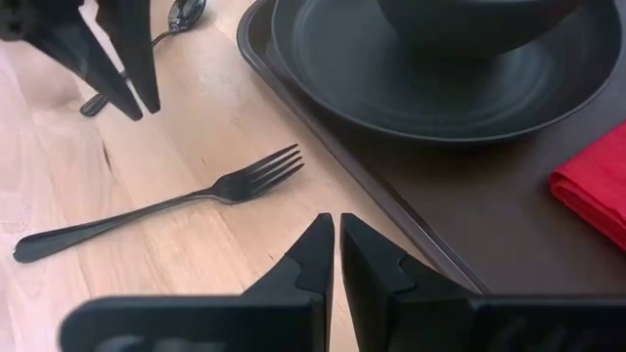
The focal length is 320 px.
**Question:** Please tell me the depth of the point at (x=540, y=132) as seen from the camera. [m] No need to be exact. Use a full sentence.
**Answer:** The camera's distance to the point at (x=540, y=132) comes out to 0.22 meters.

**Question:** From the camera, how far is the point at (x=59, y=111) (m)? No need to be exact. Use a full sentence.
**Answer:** From the lens, the point at (x=59, y=111) is about 0.28 meters away.

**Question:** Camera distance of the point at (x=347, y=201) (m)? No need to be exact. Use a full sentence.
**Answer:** Relative to the camera, the point at (x=347, y=201) sits at a depth of 0.21 meters.

